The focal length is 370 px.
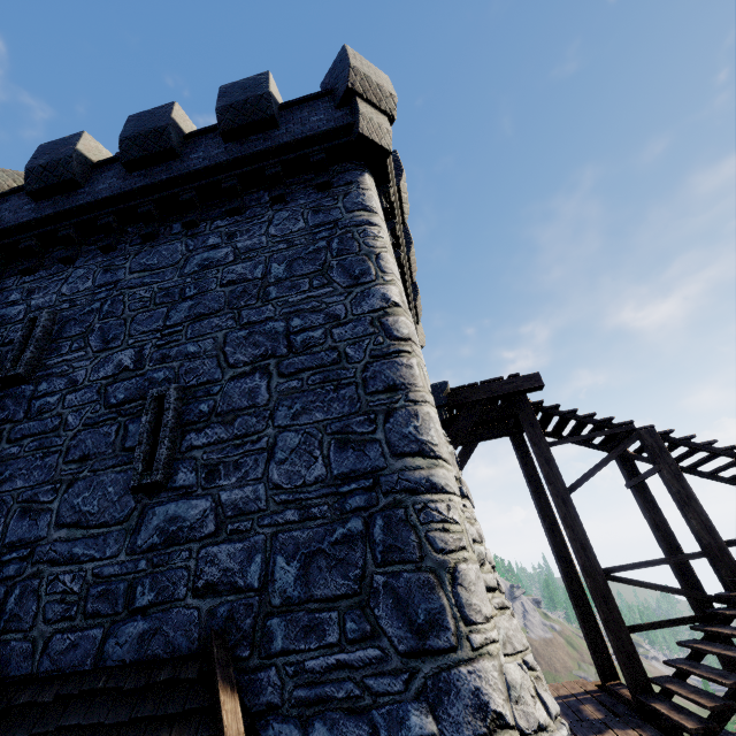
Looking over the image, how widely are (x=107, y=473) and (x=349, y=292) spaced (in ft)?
14.7

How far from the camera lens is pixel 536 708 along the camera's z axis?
3.52 m

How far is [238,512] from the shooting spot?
461 centimetres

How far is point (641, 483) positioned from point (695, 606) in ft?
8.37

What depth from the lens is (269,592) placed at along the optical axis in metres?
4.07

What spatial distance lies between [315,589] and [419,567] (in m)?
1.15

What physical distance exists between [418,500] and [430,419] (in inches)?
42.2

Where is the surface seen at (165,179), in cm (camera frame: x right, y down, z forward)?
(-457, -423, 828)

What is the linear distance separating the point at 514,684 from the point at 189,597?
3545mm

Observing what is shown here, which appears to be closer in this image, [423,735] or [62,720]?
[423,735]

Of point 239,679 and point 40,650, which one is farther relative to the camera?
point 40,650

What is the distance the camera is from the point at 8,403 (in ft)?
21.1

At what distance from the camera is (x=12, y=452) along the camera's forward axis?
585 cm

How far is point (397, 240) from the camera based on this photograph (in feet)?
33.2

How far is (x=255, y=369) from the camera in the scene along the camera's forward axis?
18.7 ft

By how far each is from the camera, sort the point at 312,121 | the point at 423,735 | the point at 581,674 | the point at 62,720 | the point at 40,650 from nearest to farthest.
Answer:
the point at 423,735 < the point at 62,720 < the point at 40,650 < the point at 312,121 < the point at 581,674

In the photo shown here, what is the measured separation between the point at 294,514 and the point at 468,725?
8.33 feet

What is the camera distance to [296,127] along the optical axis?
8.37 meters

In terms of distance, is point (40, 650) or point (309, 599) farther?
point (40, 650)

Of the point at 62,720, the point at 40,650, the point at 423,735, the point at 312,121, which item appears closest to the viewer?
the point at 423,735

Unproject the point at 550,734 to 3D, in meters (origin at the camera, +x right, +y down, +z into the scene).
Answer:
(1.70, 3.41, 3.43)

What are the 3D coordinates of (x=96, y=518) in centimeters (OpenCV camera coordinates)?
(-367, 203, 497)

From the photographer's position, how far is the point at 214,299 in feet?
22.0
